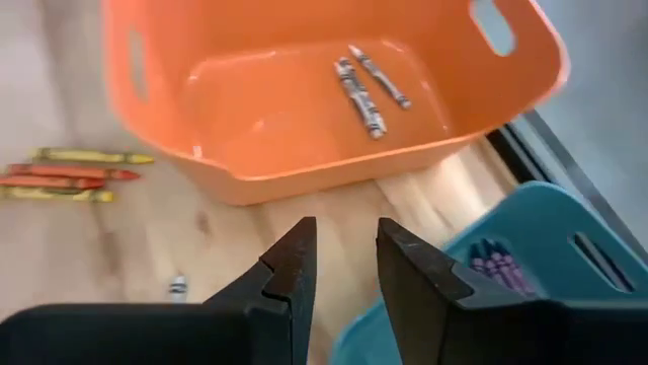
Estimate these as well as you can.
Operator: If this photo were printed as a transparency, would the teal bin located at x=581, y=267 appear on the left or right when viewed face-down?
Robot: left
Operator: Suppose the image is cut in two down the middle and only the right piece is saved. Is the yellow crayon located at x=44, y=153 in the saved piece?
Robot: no
Operator: To set a cup down as far from the yellow crayon as possible, which side of the image should it go on, right or left?
Robot: right
